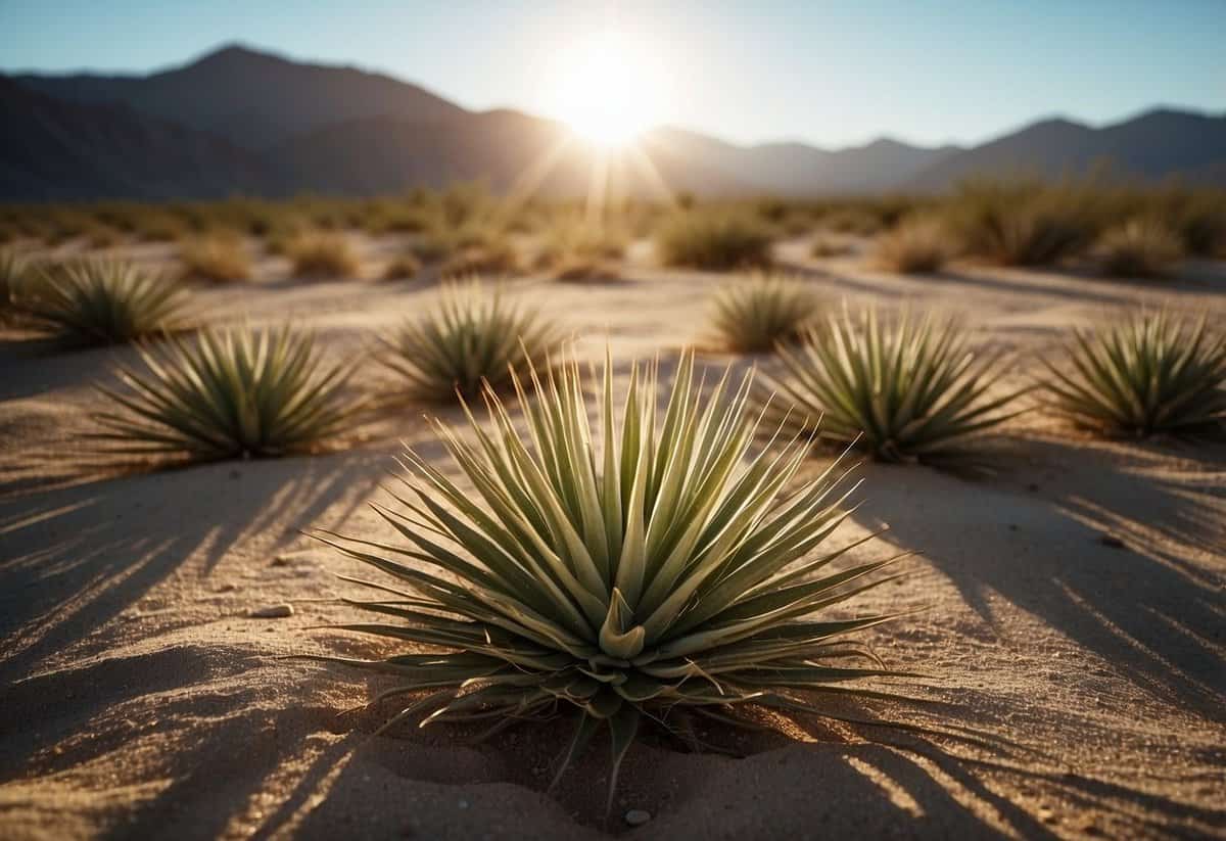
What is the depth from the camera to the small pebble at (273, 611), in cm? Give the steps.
Opposite edges: (247, 614), (294, 609)
Actual size across the line of sight ≈ 19.1 cm
Size in pixels = √((294 - 247)² + (614 - 609)²) = 47 px
Focal length ≈ 790 px
Depth = focal length · actual size / size in pixels = 790 · 19.1 / 47 = 321.0 cm
